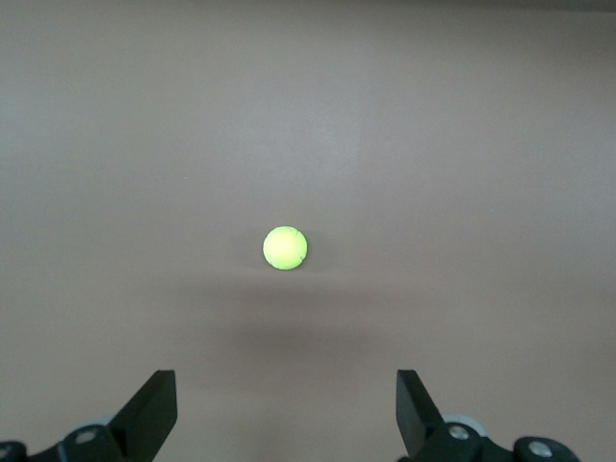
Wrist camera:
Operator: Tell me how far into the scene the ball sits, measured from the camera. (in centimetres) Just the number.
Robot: 55.0
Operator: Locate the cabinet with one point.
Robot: can't see any cabinet
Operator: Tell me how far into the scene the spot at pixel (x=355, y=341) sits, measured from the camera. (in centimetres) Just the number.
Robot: 61.3
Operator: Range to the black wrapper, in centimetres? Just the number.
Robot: no black wrapper in view
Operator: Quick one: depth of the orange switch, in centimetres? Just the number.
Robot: can't see any orange switch
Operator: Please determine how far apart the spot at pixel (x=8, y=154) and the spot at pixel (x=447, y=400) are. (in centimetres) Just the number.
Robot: 81.5
